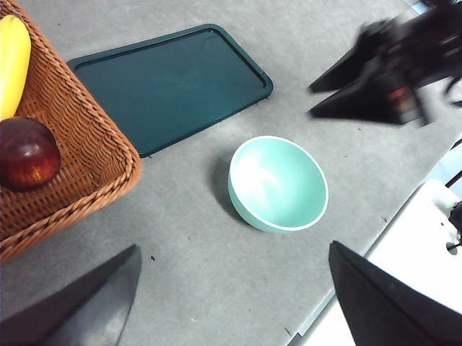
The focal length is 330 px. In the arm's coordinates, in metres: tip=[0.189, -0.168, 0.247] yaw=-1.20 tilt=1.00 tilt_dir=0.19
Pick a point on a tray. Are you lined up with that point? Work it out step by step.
Tray: at (169, 83)
Spot straight below the gripper: (171, 345)
Offset right in the picture ≈ -0.043 m
Offset up in the picture ≈ 0.323 m
Picture right, in the arm's axes = (cos(yaw), sin(yaw)) = (cos(-1.20), sin(-1.20)) = (0.362, -0.932)
Picture up, in the arm's axes = (-sin(yaw), cos(yaw)) = (0.932, 0.362)
Move = offset right × picture right + offset up × picture up = -0.043 × (0.362, -0.932) + 0.323 × (0.932, 0.362) = (0.285, 0.157) m
Goal = tip + move = (0.189, -0.168) + (0.285, 0.157) = (0.474, -0.011) m
Distance to move = √(0.285² + 0.157²) = 0.325 m
Lined up (within 0.02 m)? 0.325 ≥ 0.02, so no
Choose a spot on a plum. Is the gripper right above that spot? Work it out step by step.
Plum: at (27, 152)
Spot straight below the gripper: (171, 345)
Offset right in the picture ≈ -0.146 m
Offset up in the picture ≈ 0.132 m
Picture right, in the arm's axes = (cos(yaw), sin(yaw)) = (cos(-1.20), sin(-1.20)) = (0.362, -0.932)
Picture up, in the arm's axes = (-sin(yaw), cos(yaw)) = (0.932, 0.362)
Move = offset right × picture right + offset up × picture up = -0.146 × (0.362, -0.932) + 0.132 × (0.932, 0.362) = (0.070, 0.184) m
Goal = tip + move = (0.189, -0.168) + (0.070, 0.184) = (0.259, 0.016) m
Distance to move = √(0.070² + 0.184²) = 0.197 m
Lined up (within 0.02 m)? 0.197 ≥ 0.02, so no
